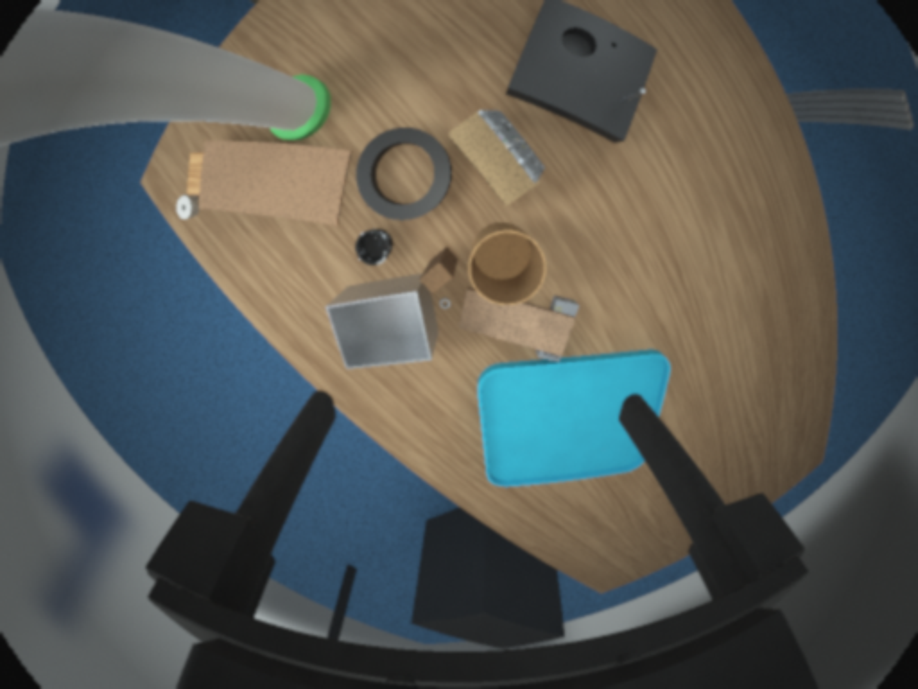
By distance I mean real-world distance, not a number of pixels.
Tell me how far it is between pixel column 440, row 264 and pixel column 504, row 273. Around 116mm.
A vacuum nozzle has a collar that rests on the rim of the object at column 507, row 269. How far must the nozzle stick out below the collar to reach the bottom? Around 85mm.
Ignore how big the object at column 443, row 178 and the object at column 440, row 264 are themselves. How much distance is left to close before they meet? Around 49mm.
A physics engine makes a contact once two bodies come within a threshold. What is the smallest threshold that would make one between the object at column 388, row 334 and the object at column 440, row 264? Around 15mm.
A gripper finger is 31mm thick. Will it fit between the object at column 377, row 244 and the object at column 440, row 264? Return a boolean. True
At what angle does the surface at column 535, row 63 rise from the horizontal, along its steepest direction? Around 0°.
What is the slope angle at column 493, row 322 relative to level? Around 10°.
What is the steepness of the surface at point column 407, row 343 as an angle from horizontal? Around 89°.
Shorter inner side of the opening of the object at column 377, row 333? Around 81mm.
